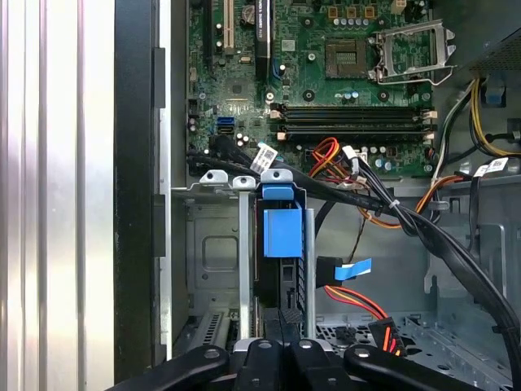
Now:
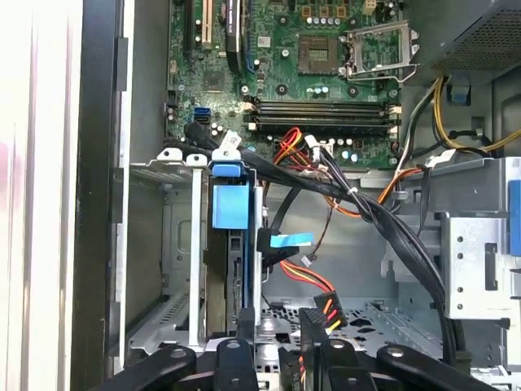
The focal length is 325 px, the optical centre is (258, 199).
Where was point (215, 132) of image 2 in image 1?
[241, 142]
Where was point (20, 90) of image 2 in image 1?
[29, 103]
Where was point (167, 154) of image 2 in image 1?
[210, 176]
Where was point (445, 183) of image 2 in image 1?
[498, 195]
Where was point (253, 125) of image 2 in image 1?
[282, 134]
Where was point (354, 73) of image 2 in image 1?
[385, 77]
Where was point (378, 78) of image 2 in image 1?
[411, 81]
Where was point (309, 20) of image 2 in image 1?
[336, 22]
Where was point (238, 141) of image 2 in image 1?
[274, 155]
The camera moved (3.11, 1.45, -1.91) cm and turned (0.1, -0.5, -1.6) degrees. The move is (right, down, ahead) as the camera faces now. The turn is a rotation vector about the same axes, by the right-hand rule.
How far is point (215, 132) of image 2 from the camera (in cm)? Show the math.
Match in image 1: (241, 142)
Lens distortion: small
Corrected for the turn = (241, 142) rotated by (-0.1, 0.5, 1.6) degrees = (245, 142)
Shift in x = 245 − 215 = 30 px
Pixels from centre = 245 − 258 = -13 px
Depth = (focal length × move right − pixels from centre × move ahead) ÷ shift = (325 × 3.11 − (-13) × (-1.91)) ÷ 30 = (1010.75 − 24.83) ÷ 30 = 985.92 ÷ 30 = 32.9 cm
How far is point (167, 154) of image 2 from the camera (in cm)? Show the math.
Match in image 1: (210, 176)
Lens distortion: small
Corrected for the turn = (210, 176) rotated by (-0.1, 0.5, 1.6) degrees = (214, 175)
Shift in x = 214 − 167 = 47 px
Pixels from centre = 214 − 258 = -44 px
Depth = (focal length × move right − pixels from centre × move ahead) ÷ shift = (325 × 3.11 − (-44) × (-1.91)) ÷ 47 = (1010.75 − 84.04) ÷ 47 = 926.71 ÷ 47 = 19.7 cm
